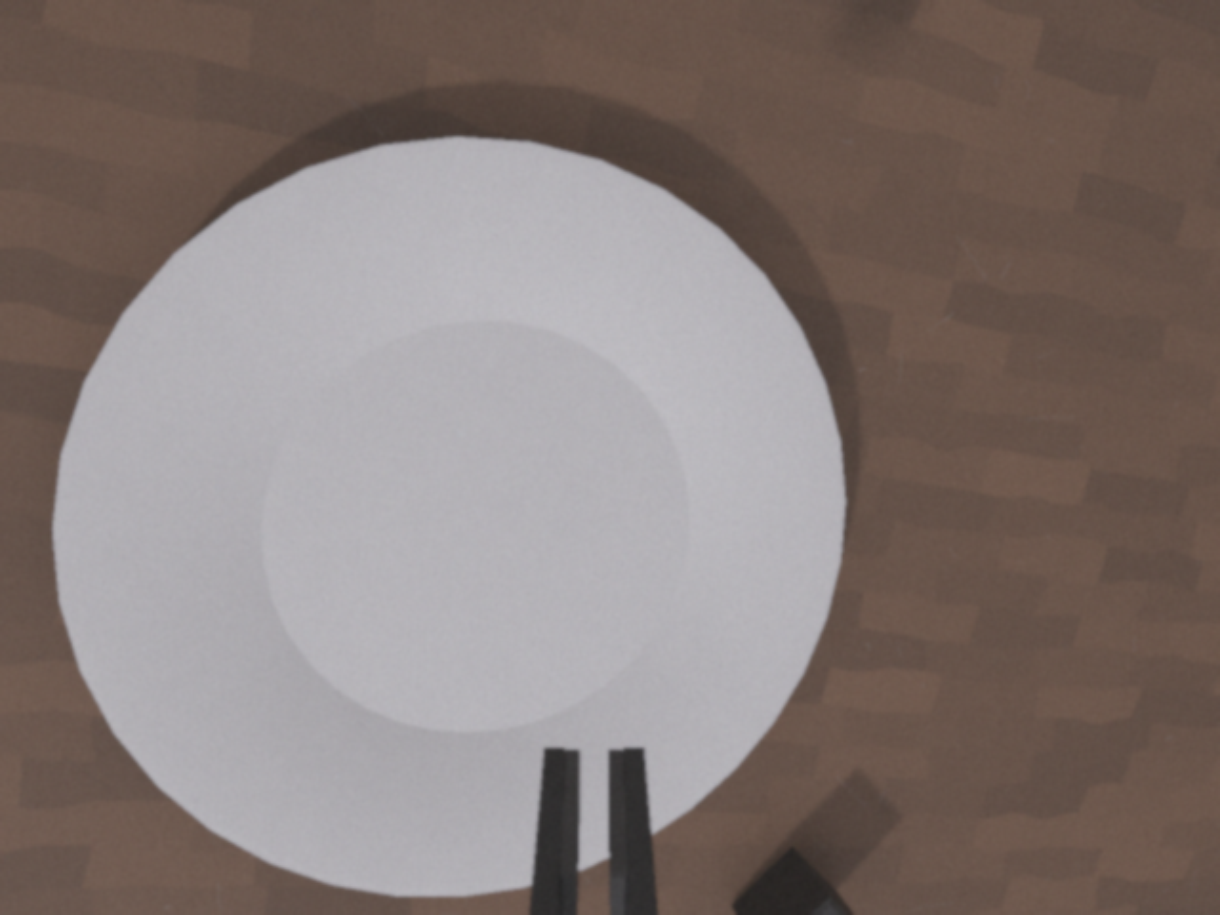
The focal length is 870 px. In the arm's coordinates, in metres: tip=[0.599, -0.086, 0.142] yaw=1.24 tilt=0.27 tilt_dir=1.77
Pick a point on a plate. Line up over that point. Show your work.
Plate: at (447, 511)
Going straight down, the gripper lands at: (492, 540)
Gap right in the image ≈ -0.013 m
Gap up in the image ≈ 0.009 m
Image right, in the arm's axes = (cos(yaw), sin(yaw)) = (cos(1.24), sin(1.24)) = (0.325, 0.946)
Image up, in the arm's axes = (-sin(yaw), cos(yaw)) = (-0.946, 0.325)
Move = gap right * image right + gap up * image up = -0.013 * (0.325, 0.946) + 0.009 * (-0.946, 0.325) = (-0.013, -0.009) m
New position = tip + move = (0.599, -0.086) + (-0.013, -0.009) = (0.586, -0.095) m
Length of the move = sqrt((-0.013)^2 + (-0.009)^2) = 0.016 m
Lined up before moving (within 0.02 m)? 0.016 < 0.02, so yes
